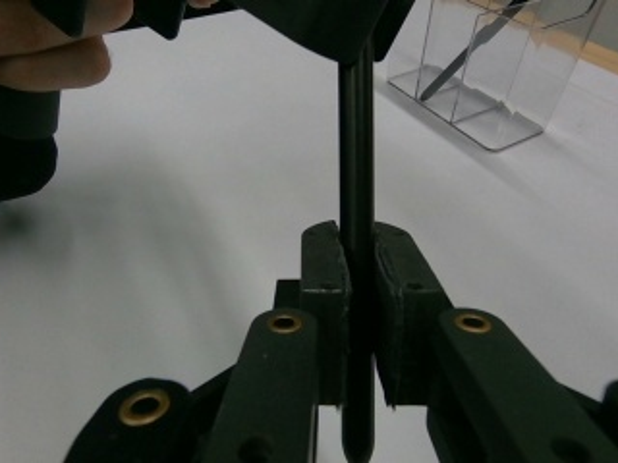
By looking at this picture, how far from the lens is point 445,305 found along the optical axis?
2.93 inches

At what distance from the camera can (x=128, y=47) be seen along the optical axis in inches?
16.60

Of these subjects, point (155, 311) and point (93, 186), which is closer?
point (155, 311)

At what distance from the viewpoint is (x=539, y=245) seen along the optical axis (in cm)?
23.4

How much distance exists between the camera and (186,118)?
32.9cm

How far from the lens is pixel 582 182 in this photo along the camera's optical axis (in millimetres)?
271

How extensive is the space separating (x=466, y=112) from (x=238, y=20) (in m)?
0.30

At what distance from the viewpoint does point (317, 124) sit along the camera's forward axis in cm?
32.1

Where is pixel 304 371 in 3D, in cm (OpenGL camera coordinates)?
(-0.1, -2.0, -5.9)

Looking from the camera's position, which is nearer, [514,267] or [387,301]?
[387,301]

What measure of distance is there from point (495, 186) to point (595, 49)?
0.32 meters

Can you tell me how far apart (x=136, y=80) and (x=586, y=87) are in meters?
0.39

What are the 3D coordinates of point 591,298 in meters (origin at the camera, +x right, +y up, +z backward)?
(0.143, -0.034, -0.209)

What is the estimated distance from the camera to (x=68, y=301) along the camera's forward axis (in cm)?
21.4

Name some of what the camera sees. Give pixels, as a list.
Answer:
- clear holder (495, 80)

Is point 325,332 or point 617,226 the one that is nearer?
point 325,332

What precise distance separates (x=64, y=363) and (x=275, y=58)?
0.32 metres

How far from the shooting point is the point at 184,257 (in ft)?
0.76
